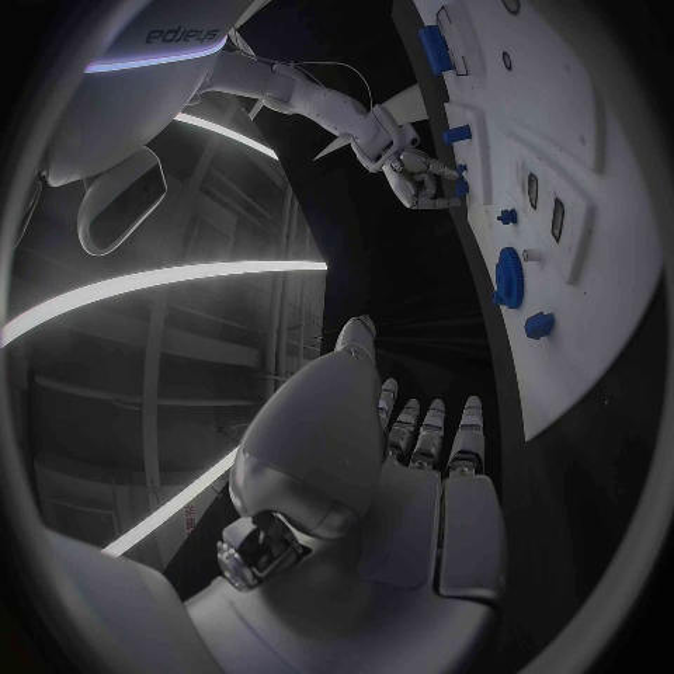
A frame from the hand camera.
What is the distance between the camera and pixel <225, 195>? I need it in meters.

2.09 m

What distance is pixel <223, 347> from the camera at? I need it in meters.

1.86 m

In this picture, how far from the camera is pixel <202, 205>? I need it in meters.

1.84 m

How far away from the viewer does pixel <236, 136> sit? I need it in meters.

1.49 m

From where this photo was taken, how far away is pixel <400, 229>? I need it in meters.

1.28 m

